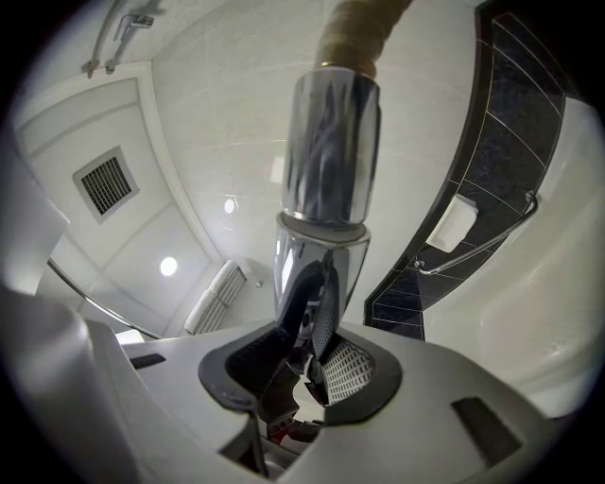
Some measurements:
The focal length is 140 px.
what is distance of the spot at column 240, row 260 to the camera about 105.1 centimeters
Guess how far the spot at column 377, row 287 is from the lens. about 79.3 centimeters
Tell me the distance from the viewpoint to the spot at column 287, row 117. about 34.0 centimeters
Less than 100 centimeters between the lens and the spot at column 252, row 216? yes
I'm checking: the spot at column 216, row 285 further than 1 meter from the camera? no
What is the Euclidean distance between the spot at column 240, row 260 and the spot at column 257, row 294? about 29.3 centimeters
